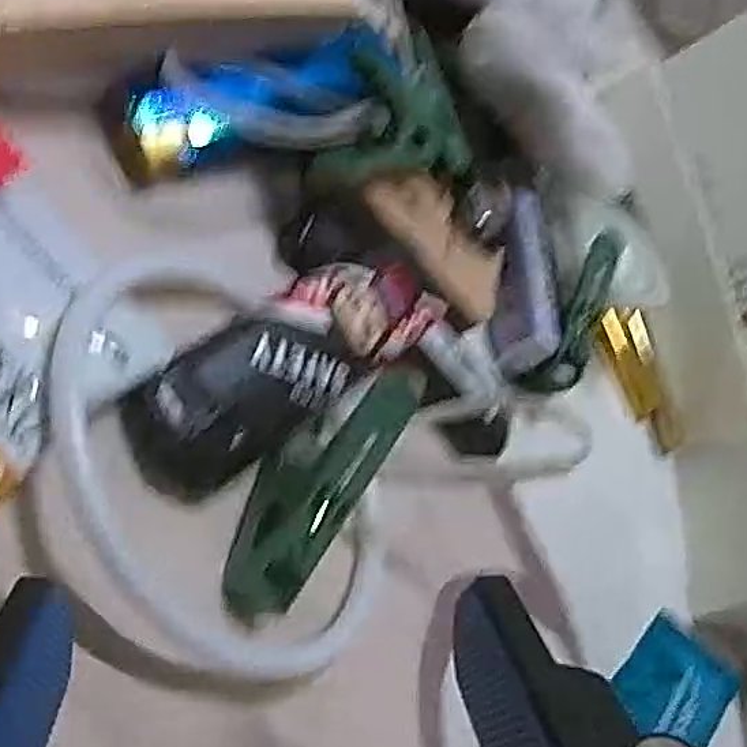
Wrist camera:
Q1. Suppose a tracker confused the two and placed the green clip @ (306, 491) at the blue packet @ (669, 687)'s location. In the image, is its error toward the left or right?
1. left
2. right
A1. 2

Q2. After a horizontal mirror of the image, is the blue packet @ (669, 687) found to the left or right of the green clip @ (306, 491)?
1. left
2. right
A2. 1

